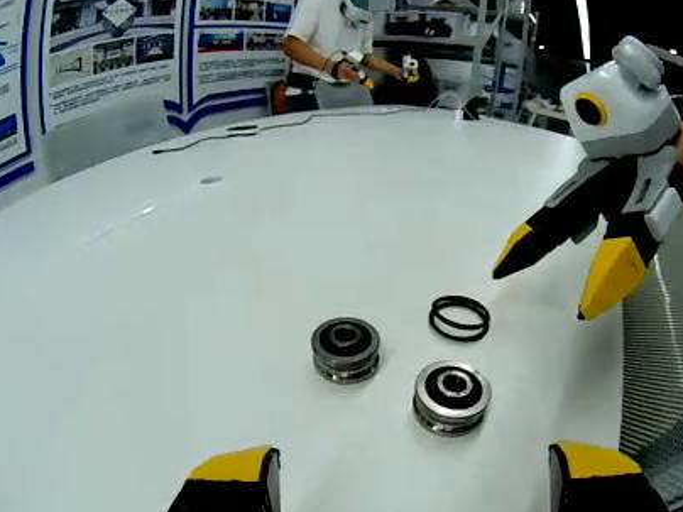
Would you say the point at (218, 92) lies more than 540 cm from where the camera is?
No
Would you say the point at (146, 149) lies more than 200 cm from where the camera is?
No
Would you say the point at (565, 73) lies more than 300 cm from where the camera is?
Yes
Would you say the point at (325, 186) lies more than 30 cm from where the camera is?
Yes
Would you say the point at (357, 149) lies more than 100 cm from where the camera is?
No
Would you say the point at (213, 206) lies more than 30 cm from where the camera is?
Yes
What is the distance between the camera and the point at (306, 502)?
~13.8 cm
